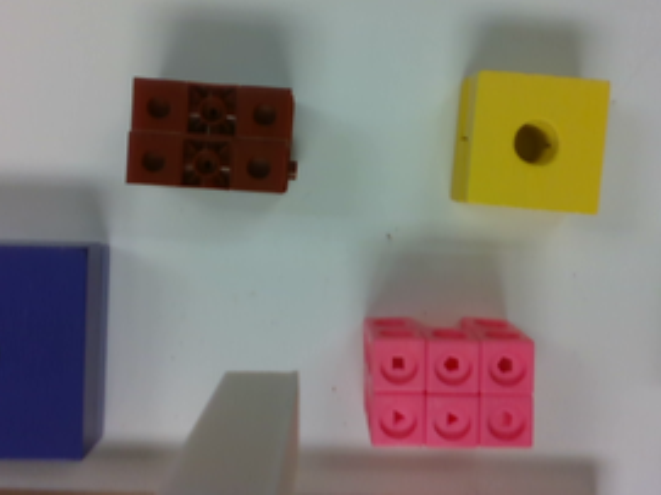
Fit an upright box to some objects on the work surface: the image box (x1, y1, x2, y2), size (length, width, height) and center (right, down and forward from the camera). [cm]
pink cube block: [363, 319, 427, 393], [2.1, 2.1, 3.9], [2.3, 3.9, 29.5] cm
pink cube block: [461, 319, 534, 395], [2.2, 2.0, 4.0], [6.3, 4.0, 29.6] cm
yellow cube block: [451, 71, 610, 215], [5.3, 4.9, 3.0], [7.6, -4.1, 29.3] cm

